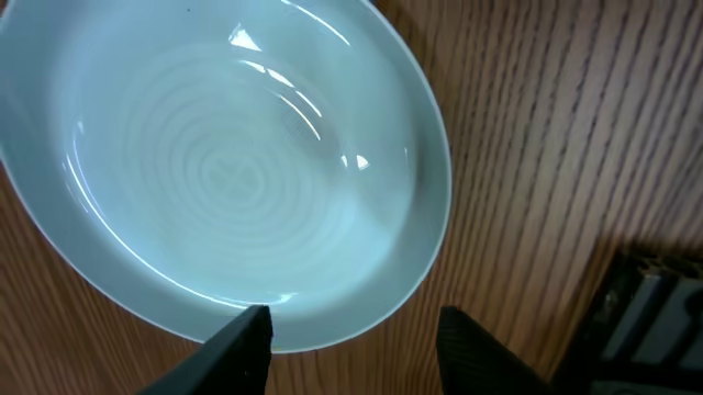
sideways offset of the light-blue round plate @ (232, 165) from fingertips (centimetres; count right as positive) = -5.1
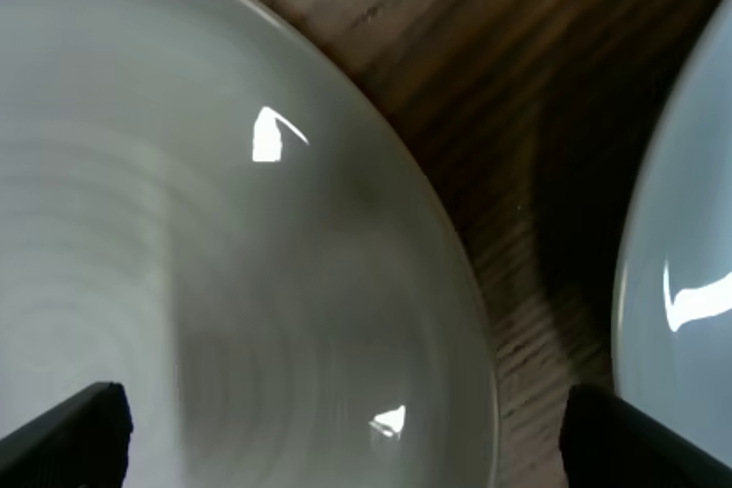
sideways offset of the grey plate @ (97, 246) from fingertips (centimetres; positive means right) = -5.0
